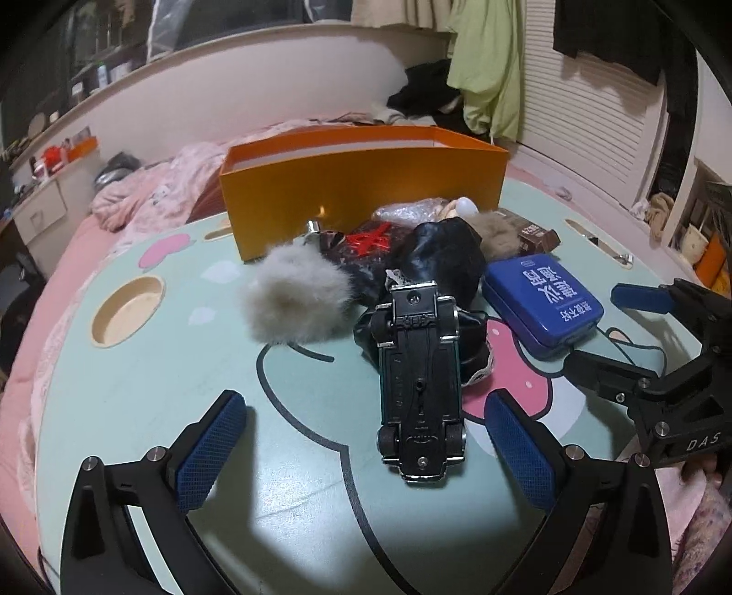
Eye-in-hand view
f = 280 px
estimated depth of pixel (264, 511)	8.0 centimeters
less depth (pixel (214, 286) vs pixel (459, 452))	pixel (459, 452)
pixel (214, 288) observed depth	17.0 centimeters
